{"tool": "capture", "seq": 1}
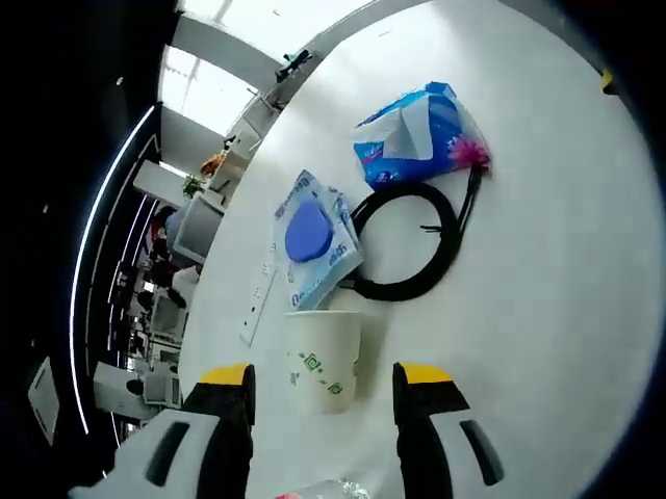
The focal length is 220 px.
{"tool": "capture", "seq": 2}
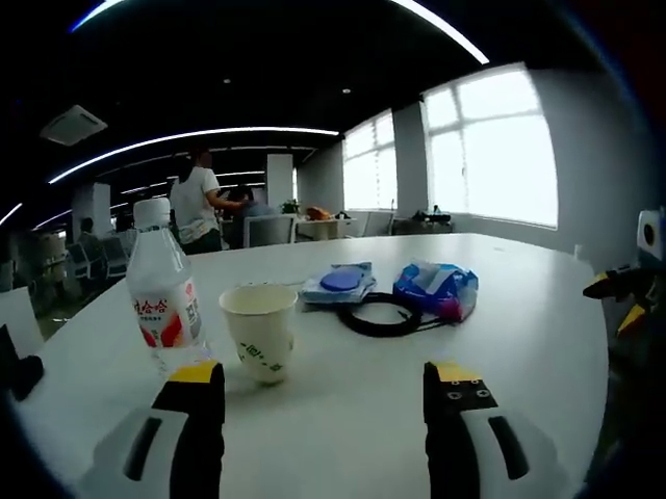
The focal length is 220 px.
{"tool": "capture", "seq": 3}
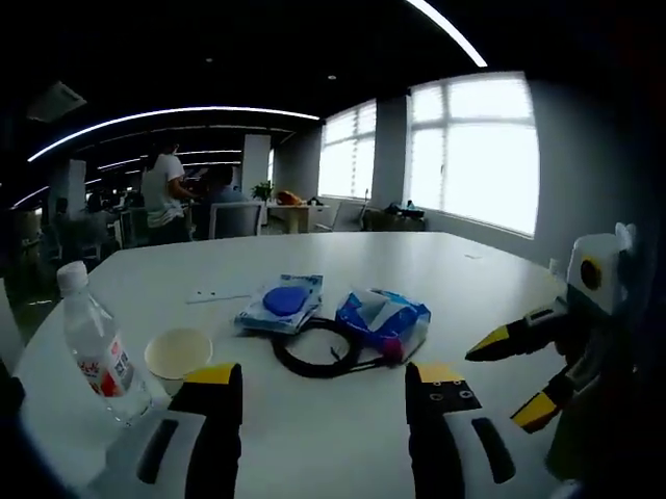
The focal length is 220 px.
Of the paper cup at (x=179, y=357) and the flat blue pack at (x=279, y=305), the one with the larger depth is the flat blue pack.
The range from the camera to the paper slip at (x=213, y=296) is 17 in.
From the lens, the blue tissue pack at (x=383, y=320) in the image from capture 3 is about 12 in away.
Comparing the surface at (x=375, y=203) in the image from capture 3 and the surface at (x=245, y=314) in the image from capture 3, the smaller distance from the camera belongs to the surface at (x=245, y=314) in the image from capture 3.
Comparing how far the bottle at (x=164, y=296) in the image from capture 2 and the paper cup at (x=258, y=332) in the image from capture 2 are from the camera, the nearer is the bottle.
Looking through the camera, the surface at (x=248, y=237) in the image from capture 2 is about 64 in away.
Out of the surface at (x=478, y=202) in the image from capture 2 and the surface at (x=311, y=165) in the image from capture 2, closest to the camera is the surface at (x=478, y=202) in the image from capture 2.
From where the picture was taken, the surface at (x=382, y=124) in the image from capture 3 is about 130 in away.
